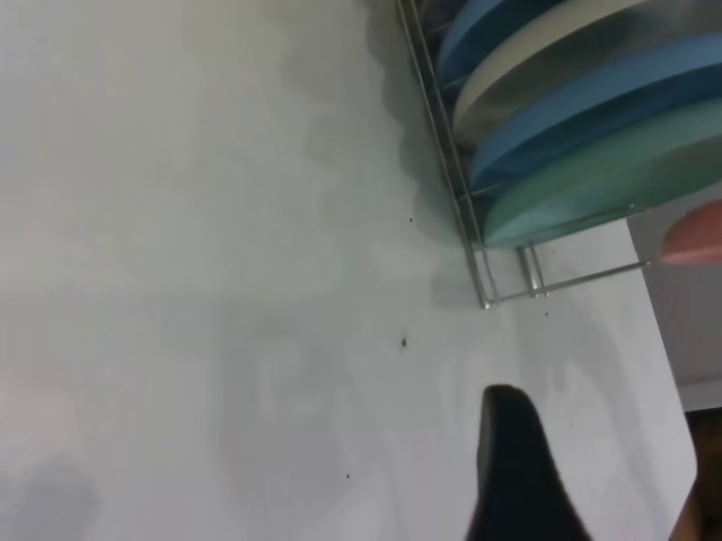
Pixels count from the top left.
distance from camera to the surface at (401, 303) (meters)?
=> Approximately 0.369 meters.
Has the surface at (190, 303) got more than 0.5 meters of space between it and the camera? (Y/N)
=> N
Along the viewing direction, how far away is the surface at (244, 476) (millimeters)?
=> The camera is 257 millimeters from the surface at (244, 476).
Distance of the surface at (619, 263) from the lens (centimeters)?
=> About 72.1 centimeters.
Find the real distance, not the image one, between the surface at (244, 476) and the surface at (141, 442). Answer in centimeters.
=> Roughly 4.6 centimeters in a straight line.
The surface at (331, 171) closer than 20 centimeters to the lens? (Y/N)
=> N
